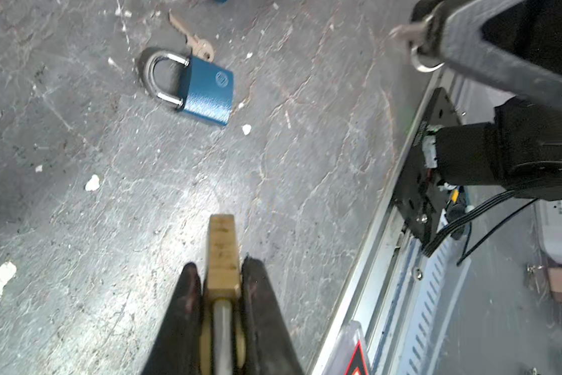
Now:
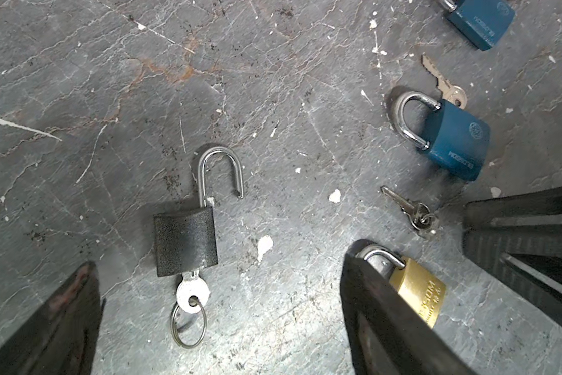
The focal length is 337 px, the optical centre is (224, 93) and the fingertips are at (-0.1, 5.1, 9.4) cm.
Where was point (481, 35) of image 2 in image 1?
out of view
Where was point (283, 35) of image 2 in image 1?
out of view
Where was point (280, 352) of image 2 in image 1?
out of view
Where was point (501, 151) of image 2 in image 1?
[246, 92]
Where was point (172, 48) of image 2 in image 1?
out of view
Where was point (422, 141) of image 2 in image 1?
[176, 100]
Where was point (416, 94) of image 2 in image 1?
[164, 53]
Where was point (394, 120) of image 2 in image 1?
[147, 85]
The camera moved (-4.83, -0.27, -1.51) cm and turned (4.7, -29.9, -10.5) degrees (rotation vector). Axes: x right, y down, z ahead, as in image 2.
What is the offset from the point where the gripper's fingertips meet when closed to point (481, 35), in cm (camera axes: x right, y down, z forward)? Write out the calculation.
Same point in image 1: out of view, so can't triangulate
Depth by eye ≈ 23.2 cm
Right of the camera ≈ 17.7 cm
Down from the camera ≈ -3.7 cm
Offset = (right, down, depth) − fingertips = (17.7, -3.7, 23.2) − (-0.1, 5.1, 9.4) = (17.8, -8.8, 13.8) cm
Between the fingers? no
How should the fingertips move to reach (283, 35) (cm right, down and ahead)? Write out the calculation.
Same point in image 1: out of view, so can't triangulate
Depth by eye ≈ 22.1 cm
Right of the camera ≈ 3.8 cm
Down from the camera ≈ -3.5 cm
Offset = (right, down, depth) − fingertips = (3.8, -3.5, 22.1) − (-0.1, 5.1, 9.4) = (3.9, -8.6, 12.7) cm
Between the fingers? no
